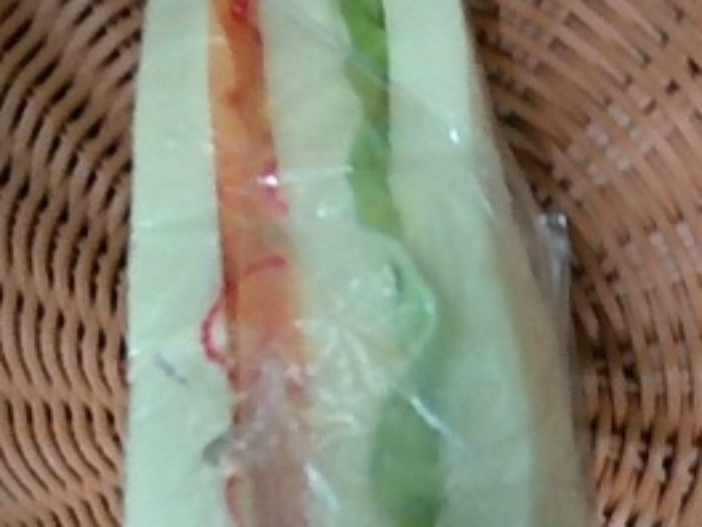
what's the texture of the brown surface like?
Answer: it has a ridged, woven wicker texture.
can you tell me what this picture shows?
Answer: it's a close-up of what looks like a sandwich in clear plastic wrap, with orange and green layers, lying in a wicker basket.
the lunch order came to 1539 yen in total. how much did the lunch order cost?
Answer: 1539 yen
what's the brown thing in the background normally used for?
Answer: holding or carrying things
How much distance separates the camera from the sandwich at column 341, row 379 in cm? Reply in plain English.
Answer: Measured from the camera, the sandwich at column 341, row 379 is 12.7 centimetres away.
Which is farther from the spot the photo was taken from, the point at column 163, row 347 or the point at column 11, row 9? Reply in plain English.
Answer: Between the point at column 11, row 9 and the point at column 163, row 347, the one that lies farther from the camera is the point at column 11, row 9.
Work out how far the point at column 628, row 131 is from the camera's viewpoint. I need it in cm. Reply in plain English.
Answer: From the lens, the point at column 628, row 131 is about 18.6 centimetres away.
